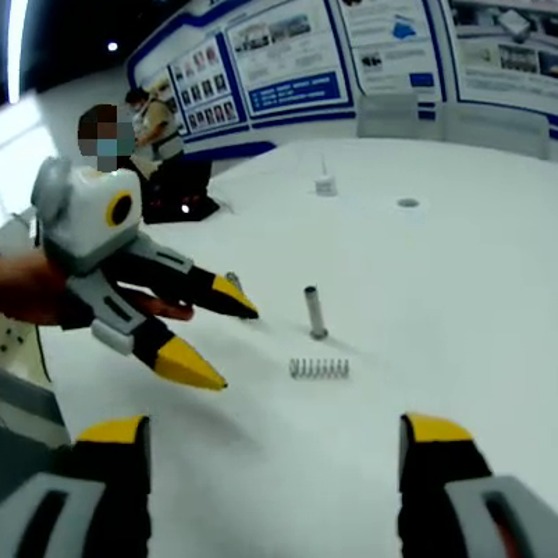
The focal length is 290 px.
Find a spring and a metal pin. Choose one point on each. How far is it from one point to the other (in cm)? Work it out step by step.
Spring: pixel (301, 368), depth ≈ 25.2 cm
Metal pin: pixel (319, 333), depth ≈ 27.4 cm
Offset across the image ≈ 3.3 cm
Depth offset = 27.4 − 25.2 = 2.2 cm
Total distance = √(offset across the image² + depth offset²) = √(3.3² + 2.2²) = 4.0 cm
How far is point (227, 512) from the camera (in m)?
0.157
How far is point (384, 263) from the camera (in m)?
0.347
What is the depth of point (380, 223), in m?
0.431
